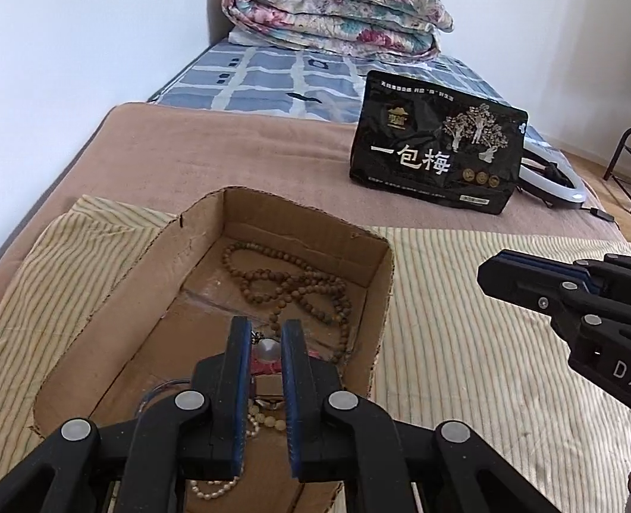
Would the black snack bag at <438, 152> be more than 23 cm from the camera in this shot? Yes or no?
Yes

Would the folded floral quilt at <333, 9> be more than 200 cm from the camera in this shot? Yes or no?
No

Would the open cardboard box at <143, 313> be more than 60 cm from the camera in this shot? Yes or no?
No

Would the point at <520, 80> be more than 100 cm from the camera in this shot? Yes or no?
Yes

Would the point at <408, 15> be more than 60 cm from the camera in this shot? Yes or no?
Yes

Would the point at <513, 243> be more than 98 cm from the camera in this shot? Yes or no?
No

